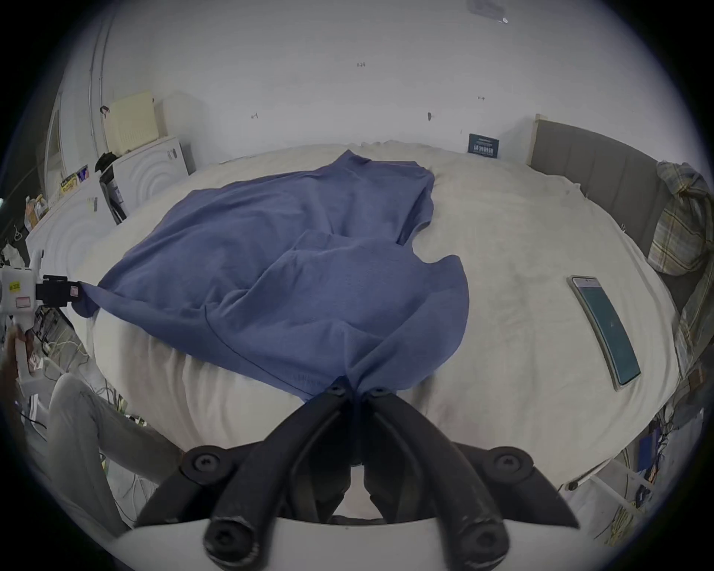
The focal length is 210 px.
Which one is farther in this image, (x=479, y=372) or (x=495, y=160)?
(x=495, y=160)

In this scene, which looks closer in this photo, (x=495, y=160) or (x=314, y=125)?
(x=495, y=160)

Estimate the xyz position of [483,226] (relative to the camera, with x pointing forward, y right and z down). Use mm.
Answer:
(267, 185, -87)

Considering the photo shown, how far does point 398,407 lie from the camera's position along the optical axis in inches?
2.95

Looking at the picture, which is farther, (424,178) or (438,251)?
(424,178)

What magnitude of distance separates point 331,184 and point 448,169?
32.9 cm

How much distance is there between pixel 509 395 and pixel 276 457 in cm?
15.8

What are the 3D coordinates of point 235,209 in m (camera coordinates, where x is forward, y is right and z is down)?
(0.318, -0.214, -0.135)

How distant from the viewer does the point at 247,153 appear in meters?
1.053

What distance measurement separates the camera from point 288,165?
57.0cm

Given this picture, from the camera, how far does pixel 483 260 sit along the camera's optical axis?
0.217 metres

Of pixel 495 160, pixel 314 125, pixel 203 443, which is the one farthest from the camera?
pixel 314 125

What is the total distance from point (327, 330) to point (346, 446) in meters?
0.075

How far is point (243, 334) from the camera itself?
0.141 m

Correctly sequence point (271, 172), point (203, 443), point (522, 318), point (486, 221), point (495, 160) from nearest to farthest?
point (203, 443) < point (522, 318) < point (486, 221) < point (271, 172) < point (495, 160)

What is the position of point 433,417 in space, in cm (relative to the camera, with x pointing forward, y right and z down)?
(11.9, 5.2, 8.9)

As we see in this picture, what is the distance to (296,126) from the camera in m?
0.927

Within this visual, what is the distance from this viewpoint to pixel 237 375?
13.9 centimetres

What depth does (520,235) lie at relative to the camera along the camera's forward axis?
252 mm

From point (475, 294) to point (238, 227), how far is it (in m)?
0.302

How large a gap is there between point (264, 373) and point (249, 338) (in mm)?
28

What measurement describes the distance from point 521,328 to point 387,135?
111.6cm

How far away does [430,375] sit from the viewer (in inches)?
5.41
